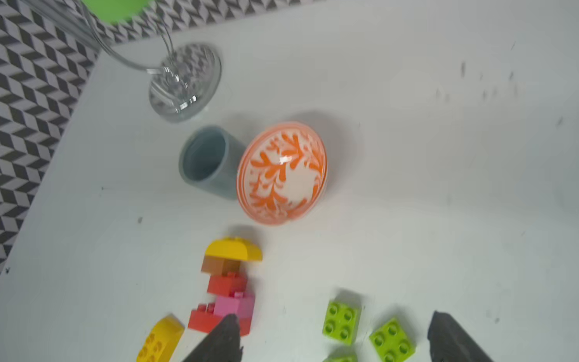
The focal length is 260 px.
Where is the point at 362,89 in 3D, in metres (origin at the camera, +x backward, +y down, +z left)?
(-0.342, -0.117, -0.101)

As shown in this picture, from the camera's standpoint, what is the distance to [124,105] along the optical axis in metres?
0.553

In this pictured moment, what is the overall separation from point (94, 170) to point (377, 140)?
0.517 metres

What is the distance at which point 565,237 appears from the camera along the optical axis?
213mm

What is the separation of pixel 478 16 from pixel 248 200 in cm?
36.4

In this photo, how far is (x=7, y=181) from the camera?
0.603 metres

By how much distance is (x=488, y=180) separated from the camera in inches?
9.90

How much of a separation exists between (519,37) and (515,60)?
0.031 metres

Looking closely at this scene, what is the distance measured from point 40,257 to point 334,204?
0.540 metres

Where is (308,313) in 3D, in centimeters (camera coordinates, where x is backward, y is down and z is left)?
(-29.1, 13.7, -2.3)

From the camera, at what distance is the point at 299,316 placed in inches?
11.63

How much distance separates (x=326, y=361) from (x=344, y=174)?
0.613 feet

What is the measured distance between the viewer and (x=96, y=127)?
0.568 m

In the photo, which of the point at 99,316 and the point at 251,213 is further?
the point at 99,316

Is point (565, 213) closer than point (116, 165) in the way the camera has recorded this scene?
Yes

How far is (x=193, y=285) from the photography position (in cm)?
36.5

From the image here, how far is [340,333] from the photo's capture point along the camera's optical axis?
26.1 centimetres

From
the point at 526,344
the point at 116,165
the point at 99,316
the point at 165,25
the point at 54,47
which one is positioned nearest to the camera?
the point at 526,344

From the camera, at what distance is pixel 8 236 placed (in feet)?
1.878

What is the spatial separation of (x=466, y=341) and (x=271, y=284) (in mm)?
268

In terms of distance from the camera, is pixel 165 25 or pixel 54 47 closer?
pixel 165 25

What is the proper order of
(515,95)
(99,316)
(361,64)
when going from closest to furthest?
(515,95), (361,64), (99,316)

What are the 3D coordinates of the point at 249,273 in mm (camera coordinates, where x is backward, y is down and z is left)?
(-337, 108, 48)
